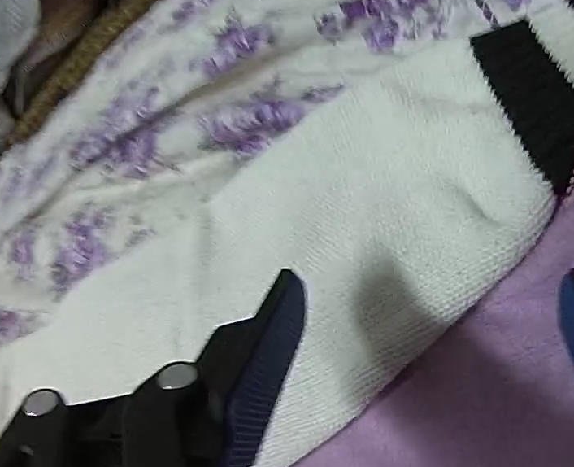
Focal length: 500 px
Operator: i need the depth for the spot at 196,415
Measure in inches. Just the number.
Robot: 3
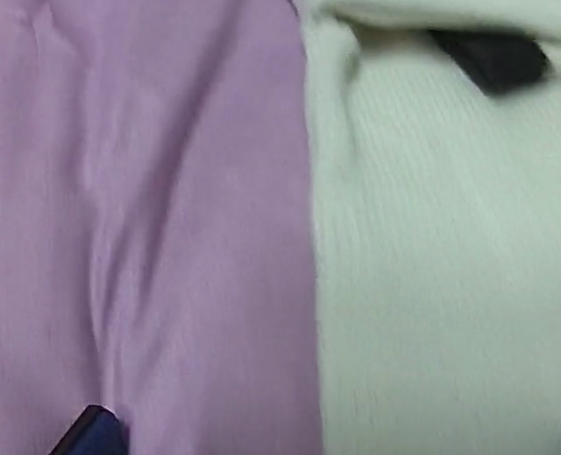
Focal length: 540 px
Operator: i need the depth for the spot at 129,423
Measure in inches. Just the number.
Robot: 4
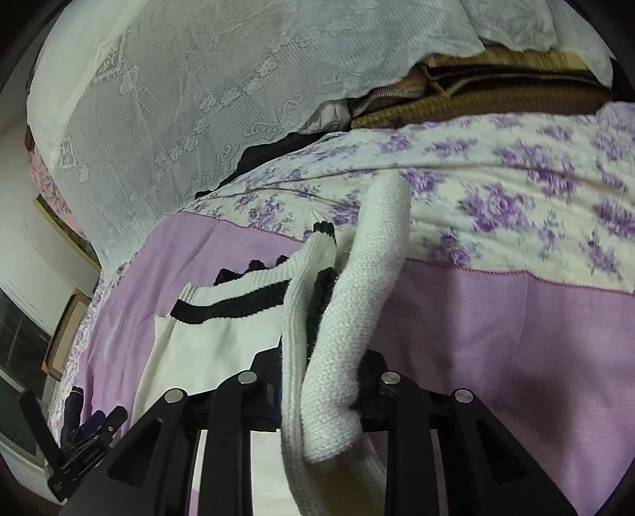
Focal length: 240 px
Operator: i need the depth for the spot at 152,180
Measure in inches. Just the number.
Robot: 23
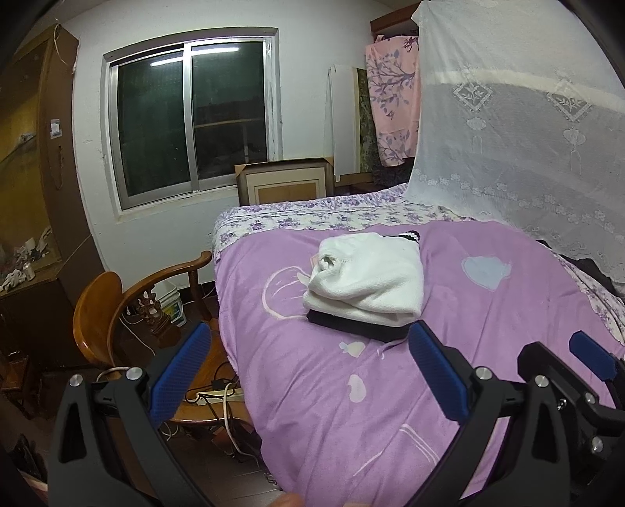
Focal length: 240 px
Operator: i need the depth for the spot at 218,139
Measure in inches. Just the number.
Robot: 54
